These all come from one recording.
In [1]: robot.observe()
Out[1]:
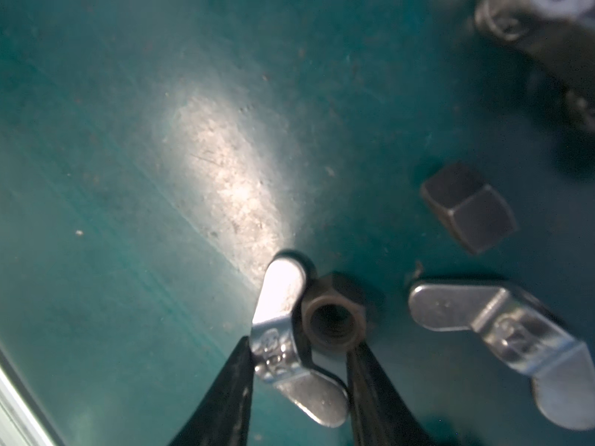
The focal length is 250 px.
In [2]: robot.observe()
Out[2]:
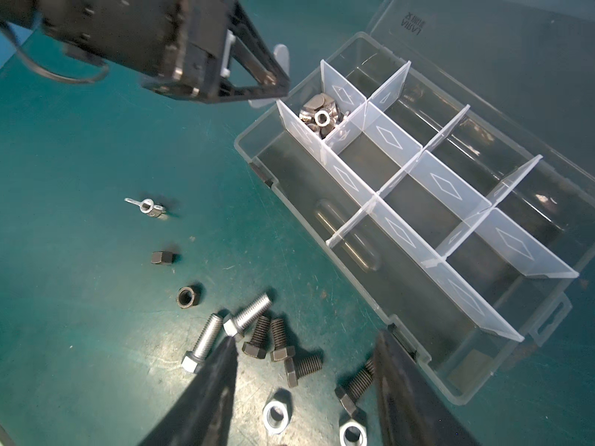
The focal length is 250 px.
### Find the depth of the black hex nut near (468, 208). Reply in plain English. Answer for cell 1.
About 6.0 centimeters from the camera.

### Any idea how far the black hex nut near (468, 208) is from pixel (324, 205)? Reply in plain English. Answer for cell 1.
It's about 3.9 centimeters.

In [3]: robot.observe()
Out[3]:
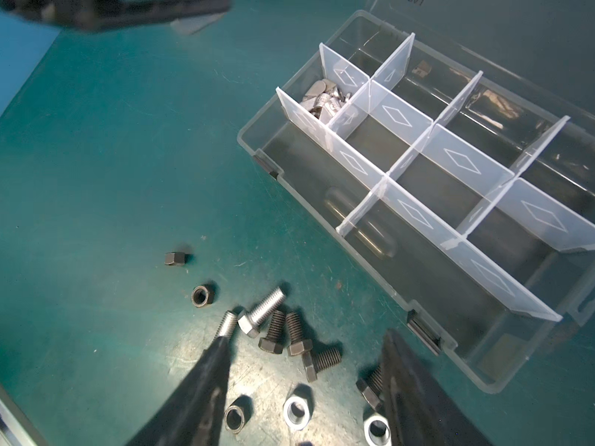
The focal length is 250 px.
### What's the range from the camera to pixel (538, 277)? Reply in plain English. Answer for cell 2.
22.9 centimeters or so.

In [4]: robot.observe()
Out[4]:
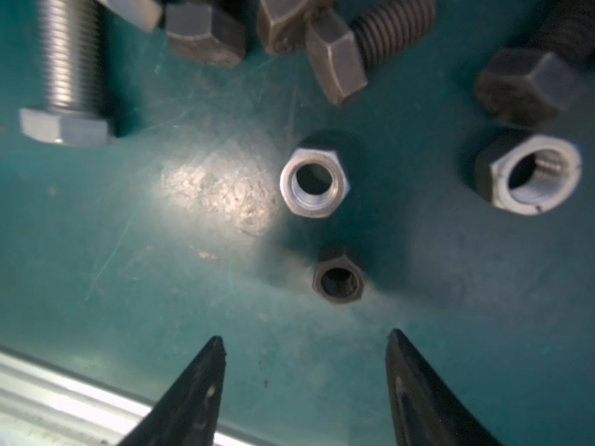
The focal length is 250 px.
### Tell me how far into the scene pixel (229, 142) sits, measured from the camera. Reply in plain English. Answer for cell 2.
32.9 centimeters from the camera.

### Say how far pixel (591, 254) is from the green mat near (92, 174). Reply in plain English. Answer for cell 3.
roughly 55.6 centimeters

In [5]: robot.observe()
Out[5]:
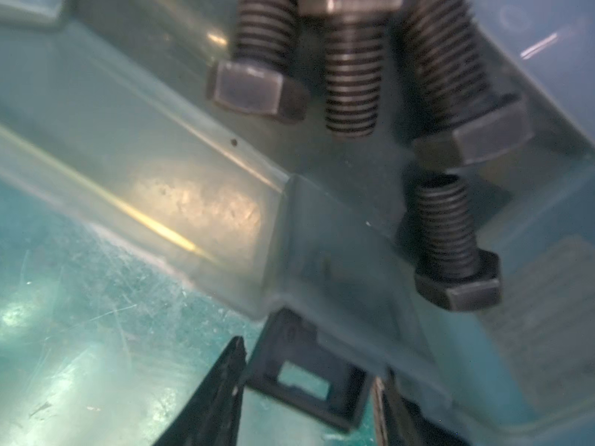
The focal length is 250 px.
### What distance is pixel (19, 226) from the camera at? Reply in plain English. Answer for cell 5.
About 9.5 centimeters from the camera.

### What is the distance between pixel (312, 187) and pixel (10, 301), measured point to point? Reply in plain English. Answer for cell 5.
14.8 centimeters or so.

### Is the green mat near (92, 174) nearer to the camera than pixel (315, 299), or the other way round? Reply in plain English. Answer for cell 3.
Pixel (315, 299), it seems.

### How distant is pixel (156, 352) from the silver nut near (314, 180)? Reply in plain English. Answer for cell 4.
13.5 centimeters

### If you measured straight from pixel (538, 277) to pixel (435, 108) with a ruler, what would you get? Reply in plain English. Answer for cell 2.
About 18.5 centimeters.

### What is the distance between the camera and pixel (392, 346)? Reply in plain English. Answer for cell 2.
Roughly 8.9 centimeters.

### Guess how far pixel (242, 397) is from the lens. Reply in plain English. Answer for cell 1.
Roughly 7.3 centimeters from the viewpoint.

